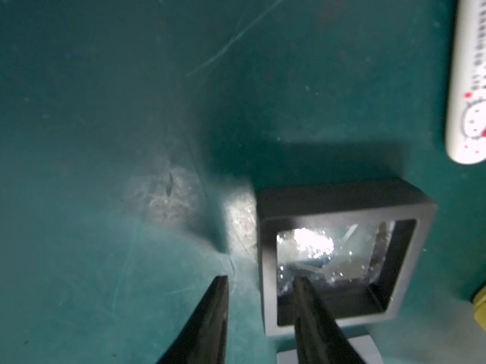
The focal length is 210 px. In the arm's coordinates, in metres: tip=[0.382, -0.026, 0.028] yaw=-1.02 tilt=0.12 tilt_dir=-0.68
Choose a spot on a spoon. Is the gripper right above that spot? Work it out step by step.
Spoon: pixel (480, 78)
Spot straight below the gripper: (263, 290)
Error right in the picture ~ 0.074 m
Error up in the picture ~ 0.084 m
Picture right, in the arm's axes = (cos(yaw), sin(yaw)) = (cos(-1.02), sin(-1.02)) = (0.523, -0.852)
Picture up, in the arm's axes = (-sin(yaw), cos(yaw)) = (0.852, 0.523)
Move = error right * picture right + error up * picture up = 0.074 * (0.523, -0.852) + 0.084 * (0.852, 0.523) = (0.110, -0.019) m
Target = tip + move = (0.382, -0.026) + (0.110, -0.019) = (0.492, -0.045) m
Distance to move = sqrt(0.110**2 + (-0.019)**2) = 0.112 m
Lined up (within 0.02 m)? 0.112 >= 0.02, so no
